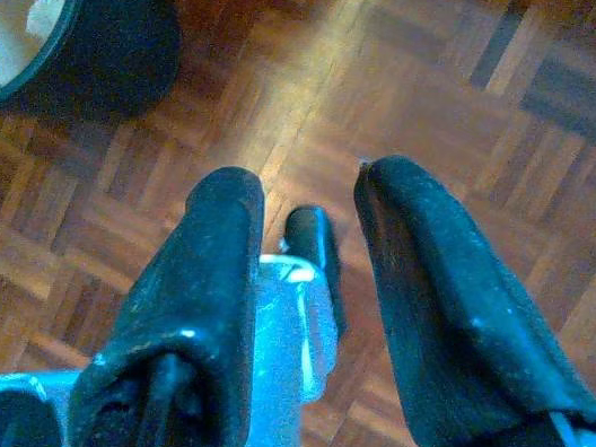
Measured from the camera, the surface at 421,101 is 63 centimetres away.
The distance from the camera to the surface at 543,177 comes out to 63 centimetres.
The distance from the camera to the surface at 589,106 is 61 centimetres.
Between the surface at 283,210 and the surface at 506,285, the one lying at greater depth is the surface at 283,210.
